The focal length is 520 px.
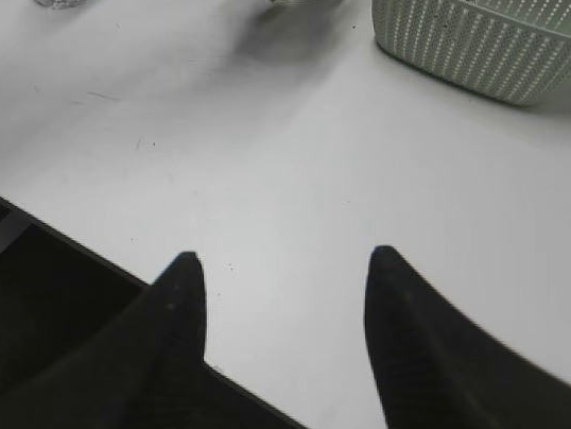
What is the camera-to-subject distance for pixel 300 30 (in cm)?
51.1

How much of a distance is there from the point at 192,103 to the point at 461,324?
39.5cm

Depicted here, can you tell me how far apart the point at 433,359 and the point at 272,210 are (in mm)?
316

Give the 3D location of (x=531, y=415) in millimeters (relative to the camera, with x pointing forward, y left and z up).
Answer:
(62, -29, -23)

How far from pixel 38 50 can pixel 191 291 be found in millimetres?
456

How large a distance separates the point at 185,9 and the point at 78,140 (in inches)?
7.45

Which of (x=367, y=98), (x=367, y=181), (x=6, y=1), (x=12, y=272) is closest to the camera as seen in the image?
(x=367, y=181)

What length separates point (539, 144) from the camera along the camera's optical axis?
440mm

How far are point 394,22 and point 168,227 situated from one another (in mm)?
269

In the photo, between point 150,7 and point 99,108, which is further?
point 150,7

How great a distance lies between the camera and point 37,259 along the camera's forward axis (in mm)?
1113

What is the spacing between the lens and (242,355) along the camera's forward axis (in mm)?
333

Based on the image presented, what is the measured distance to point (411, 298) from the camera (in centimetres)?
9.5

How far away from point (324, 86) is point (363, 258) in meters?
0.178

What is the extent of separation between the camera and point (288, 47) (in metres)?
0.496

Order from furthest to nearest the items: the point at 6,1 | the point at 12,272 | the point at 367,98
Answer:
the point at 12,272
the point at 6,1
the point at 367,98

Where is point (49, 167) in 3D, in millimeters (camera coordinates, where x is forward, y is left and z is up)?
(406, 182, 37)

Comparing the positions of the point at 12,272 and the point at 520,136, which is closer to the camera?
the point at 520,136

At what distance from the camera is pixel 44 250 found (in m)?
1.125

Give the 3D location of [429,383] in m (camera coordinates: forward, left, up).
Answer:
(0.080, -0.022, -0.025)

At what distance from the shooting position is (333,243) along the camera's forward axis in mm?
378

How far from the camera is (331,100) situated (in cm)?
46.0

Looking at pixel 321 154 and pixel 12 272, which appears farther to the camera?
pixel 12 272
